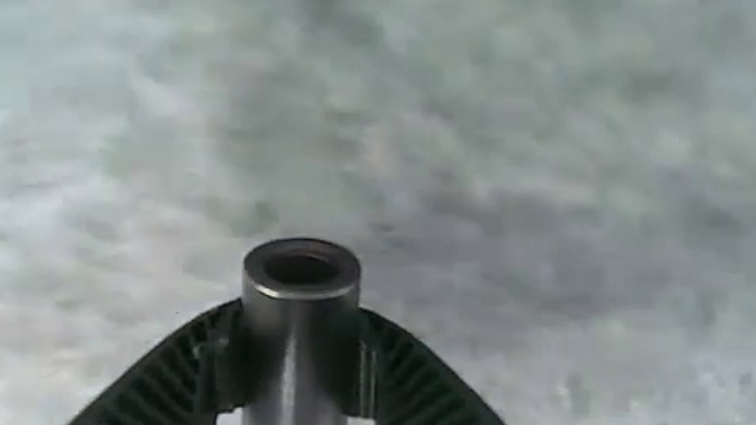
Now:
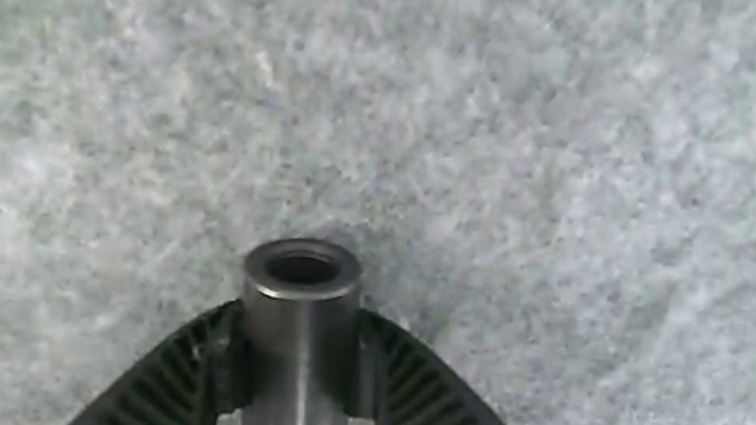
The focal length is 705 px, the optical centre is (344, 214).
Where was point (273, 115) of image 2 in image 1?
[478, 226]
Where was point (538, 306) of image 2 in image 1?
[683, 382]
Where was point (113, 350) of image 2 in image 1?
hidden
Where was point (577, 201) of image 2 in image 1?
[735, 303]
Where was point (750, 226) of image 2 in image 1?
out of view
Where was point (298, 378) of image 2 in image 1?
moved
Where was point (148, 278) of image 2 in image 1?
hidden
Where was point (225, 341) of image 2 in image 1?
on the gripper
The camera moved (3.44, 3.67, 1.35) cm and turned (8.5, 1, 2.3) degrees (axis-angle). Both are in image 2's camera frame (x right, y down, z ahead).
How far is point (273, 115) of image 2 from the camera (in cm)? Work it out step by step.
Match in image 1: (478, 226)
Lens distortion: small
Corrected for the turn = (478, 226) rotated by (-8.5, -1, -2.3) degrees = (469, 326)
Parallax in y = 326 - 115 = 211 px
Pixels from centre = 326 - 214 = 112 px
Depth = (focal length * move down - pixels from centre * move ahead) / parallax = (705 * 3.67 - 112 * 1.35) / 211 = (2587.35 - 151.2) / 211 = 2436.15 / 211 = 11.5 cm
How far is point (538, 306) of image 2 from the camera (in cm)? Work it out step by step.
Match in image 1: (683, 382)
Lens distortion: small
Corrected for the turn = (683, 382) rotated by (-8.5, -1, -2.3) degrees = (692, 481)
Parallax in y = 481 - 306 = 175 px
Pixels from centre = 481 - 214 = 267 px
Depth = (focal length * move down - pixels from centre * move ahead) / parallax = (705 * 3.67 - 267 * 1.35) / 175 = (2587.35 - 360.45) / 175 = 2226.9 / 175 = 12.7 cm
